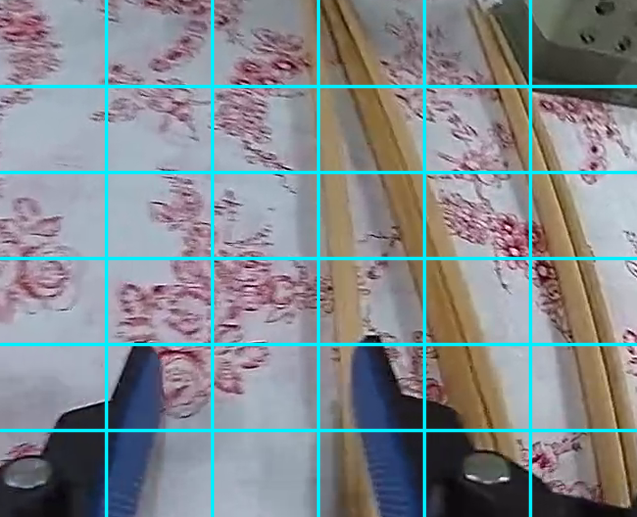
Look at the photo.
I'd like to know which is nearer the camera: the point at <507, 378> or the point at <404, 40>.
point at <507, 378>
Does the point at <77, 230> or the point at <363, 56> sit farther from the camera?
point at <363, 56>
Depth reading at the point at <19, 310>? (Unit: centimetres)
14.0
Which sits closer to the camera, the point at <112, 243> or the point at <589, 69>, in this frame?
point at <112, 243>
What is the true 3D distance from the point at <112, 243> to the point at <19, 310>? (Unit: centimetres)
3.2
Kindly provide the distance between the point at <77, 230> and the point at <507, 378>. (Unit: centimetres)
12.5
